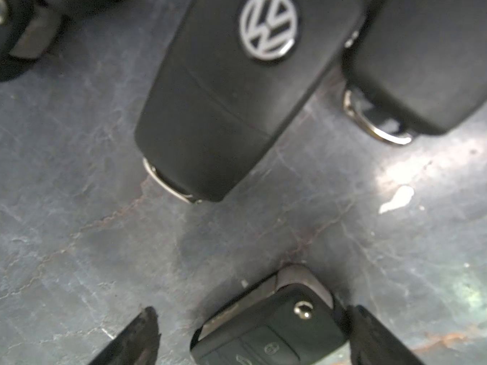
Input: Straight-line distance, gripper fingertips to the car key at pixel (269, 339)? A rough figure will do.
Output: 1 centimeter
